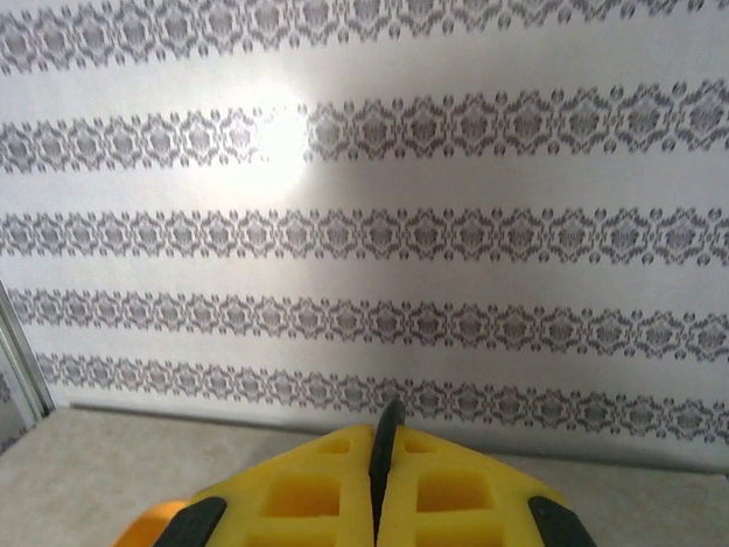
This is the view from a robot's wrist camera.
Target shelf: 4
Tell me the distance between the camera and the striped patterned wallpaper seen at [367, 224]. (in millimeters) No need to be exact.
Answer: 612mm
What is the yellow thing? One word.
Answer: Gripper
Which is further into the scene, the spot at pixel [317, 7] or the spot at pixel [492, 441]?
Answer: the spot at pixel [492, 441]
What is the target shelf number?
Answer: Shelf 4
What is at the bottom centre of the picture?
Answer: It is the robot's gripper, with its two fingers close together.
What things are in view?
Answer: Yellow gripper, patterned wall, beige surface, orange object
